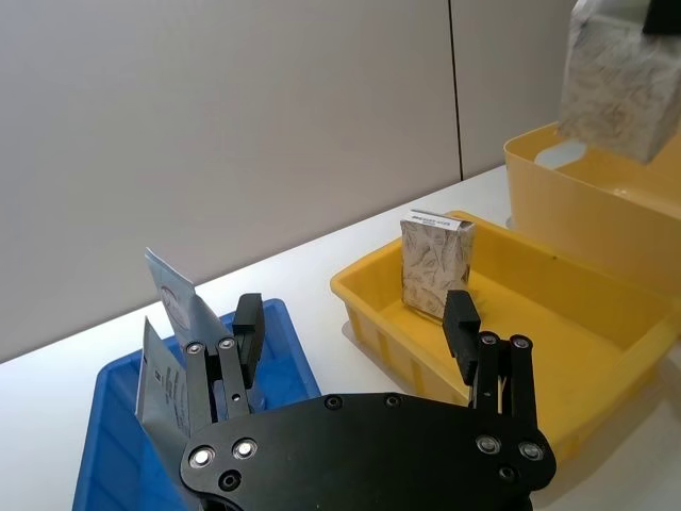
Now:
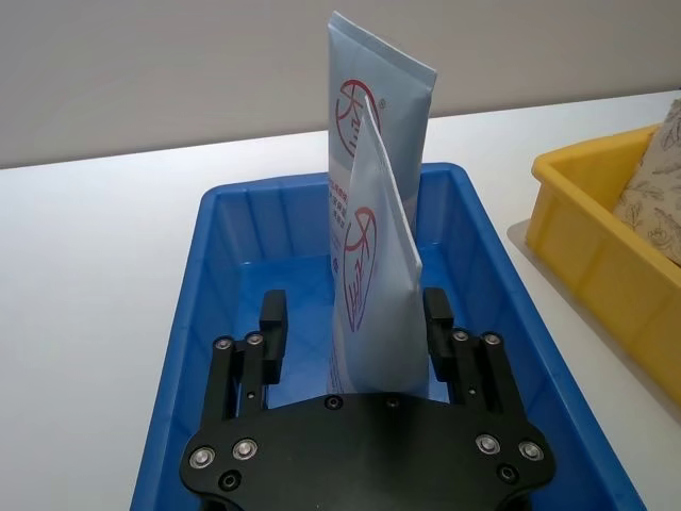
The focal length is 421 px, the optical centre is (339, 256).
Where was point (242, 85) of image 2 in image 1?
[124, 270]
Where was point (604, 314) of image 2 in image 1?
[405, 374]
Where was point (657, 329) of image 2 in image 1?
[423, 377]
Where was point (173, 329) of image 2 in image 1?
[78, 487]
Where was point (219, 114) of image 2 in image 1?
[112, 296]
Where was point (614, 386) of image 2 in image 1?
hidden
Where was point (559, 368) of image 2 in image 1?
hidden
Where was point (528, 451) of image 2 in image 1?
on the gripper
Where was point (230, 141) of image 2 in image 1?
[126, 313]
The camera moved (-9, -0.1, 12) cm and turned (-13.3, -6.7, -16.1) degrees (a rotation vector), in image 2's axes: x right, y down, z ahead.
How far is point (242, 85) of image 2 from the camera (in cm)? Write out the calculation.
In image 1: (124, 270)
Lens distortion: small
With the camera's turn undone = (124, 270) rotated by (13.3, 6.7, 16.1) degrees = (194, 121)
Shift in x = 194 - 242 = -48 px
Pixels from centre = 194 - 339 = -145 px
Depth = (focal length * move right - pixels from centre * move ahead) / shift = (421 * (-9) - (-145) * 12) / (-48) = (-3789 - (-1740)) / (-48) = -2049 / (-48) = 42.7 cm
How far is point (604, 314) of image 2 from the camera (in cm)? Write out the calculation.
In image 1: (405, 374)
Lens distortion: small
With the camera's turn undone = (405, 374) rotated by (13.3, 6.7, 16.1) degrees = (431, 296)
Shift in x = 431 - 604 = -173 px
Pixels from centre = 431 - 339 = 92 px
Depth = (focal length * move right - pixels from centre * move ahead) / shift = (421 * (-9) - 92 * 12) / (-173) = (-3789 - 1104) / (-173) = -4893 / (-173) = 28.3 cm
